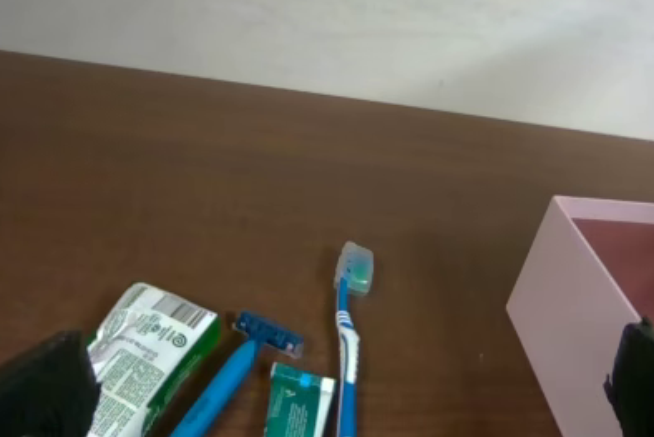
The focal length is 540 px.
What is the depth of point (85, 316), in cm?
30.2
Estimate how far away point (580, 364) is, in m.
0.27
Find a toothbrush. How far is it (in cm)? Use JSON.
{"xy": [354, 261], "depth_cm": 36.0}
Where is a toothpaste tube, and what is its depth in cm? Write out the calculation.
Position in the image: (299, 399)
Opposite edges: (269, 412), (325, 420)
Size in the image = sqrt((325 - 269)^2 + (420 - 412)^2) = 57 px
Actual size: about 2.7 cm
Depth = focal length * actual size / size in the image = 540 * 2.7 / 57 = 25.6 cm
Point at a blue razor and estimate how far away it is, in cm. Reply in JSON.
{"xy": [266, 333], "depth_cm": 29.9}
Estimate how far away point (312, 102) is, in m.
0.60
